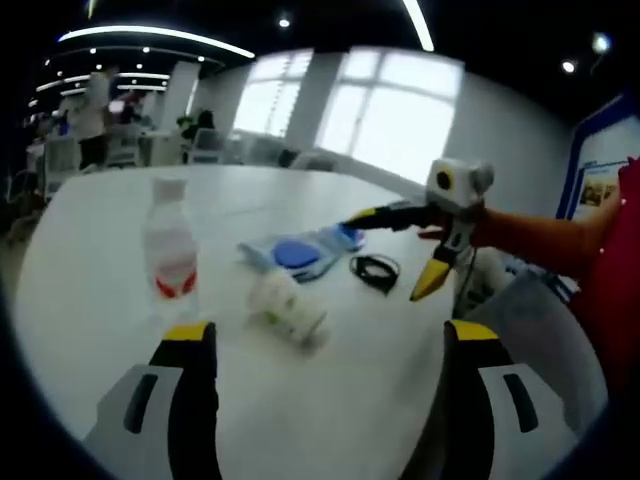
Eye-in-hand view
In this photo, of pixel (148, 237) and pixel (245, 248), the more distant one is pixel (245, 248).
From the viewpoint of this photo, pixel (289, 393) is 17.2 cm away.
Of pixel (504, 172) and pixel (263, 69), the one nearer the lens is pixel (504, 172).
